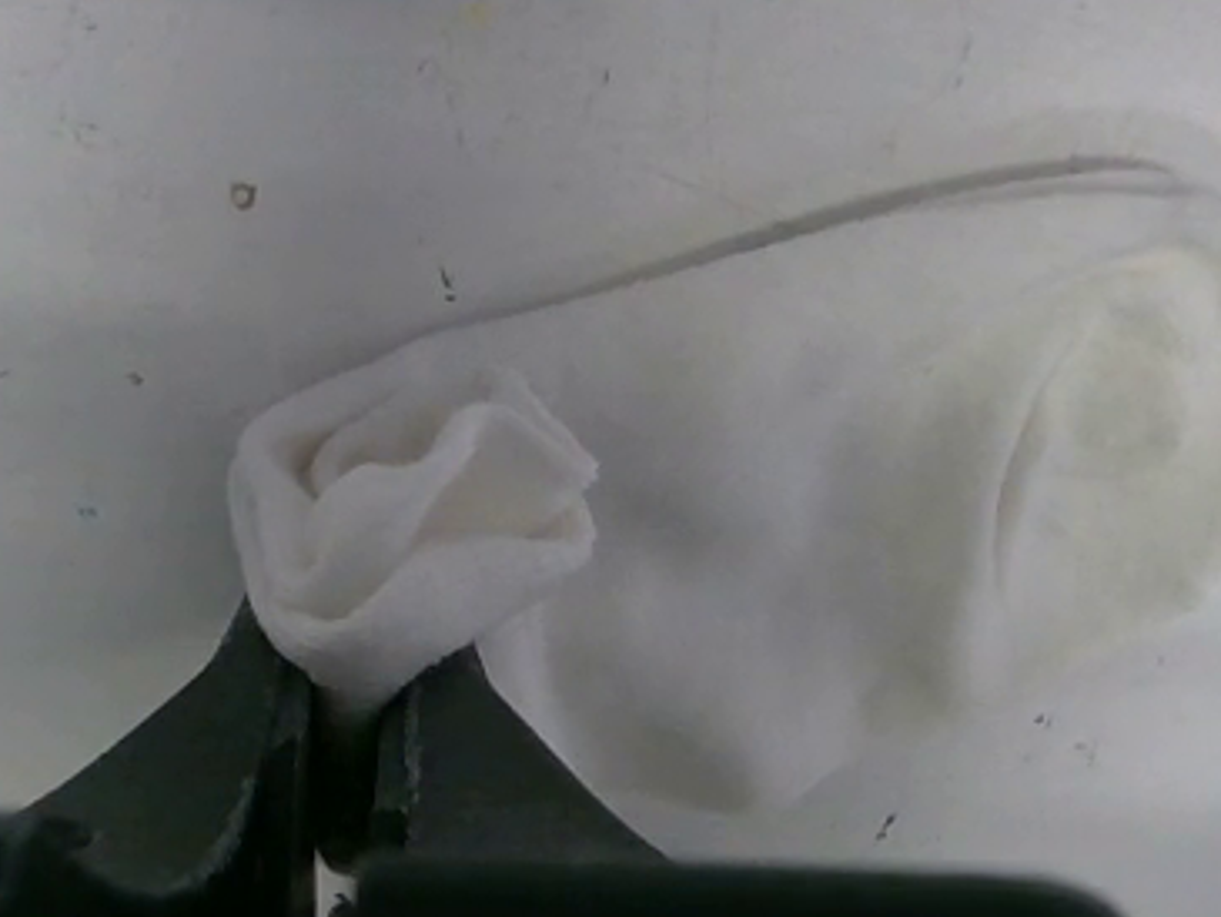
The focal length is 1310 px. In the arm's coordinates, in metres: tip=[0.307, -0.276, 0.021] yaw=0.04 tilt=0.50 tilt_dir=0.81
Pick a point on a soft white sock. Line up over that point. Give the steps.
Soft white sock: pixel (955, 433)
Going straight down, the gripper lands at: (341, 537)
Error right in the picture ≈ 0.087 m
Error up in the picture ≈ 0.000 m
Picture right, in the arm's axes = (cos(yaw), sin(yaw)) = (cos(0.04), sin(0.04)) = (0.999, 0.040)
Picture up, in the arm's axes = (-sin(yaw), cos(yaw)) = (-0.040, 0.999)
Move = error right × picture right + error up × picture up = 0.087 × (0.999, 0.040) + 0.000 × (-0.040, 0.999) = (0.087, 0.003) m
Goal = tip + move = (0.307, -0.276) + (0.087, 0.003) = (0.394, -0.273) m
Distance to move = √(0.087² + 0.003²) = 0.087 m
Already lined up (within 0.02 m)? 0.087 ≥ 0.02, so no
